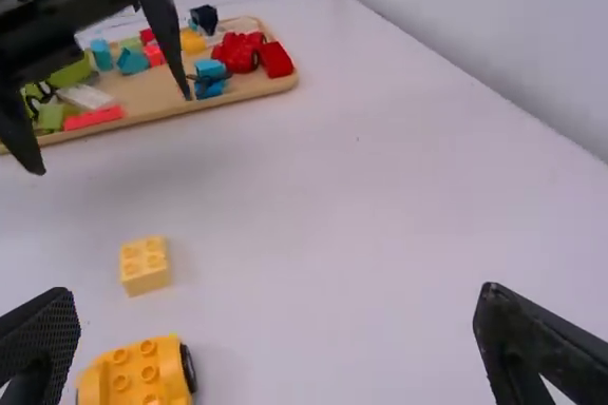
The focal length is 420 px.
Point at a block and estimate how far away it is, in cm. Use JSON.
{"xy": [145, 265], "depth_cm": 29.6}
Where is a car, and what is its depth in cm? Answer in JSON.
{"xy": [138, 375], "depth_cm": 23.1}
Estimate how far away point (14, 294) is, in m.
0.311
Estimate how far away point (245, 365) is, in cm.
25.1
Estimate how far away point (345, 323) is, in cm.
26.6
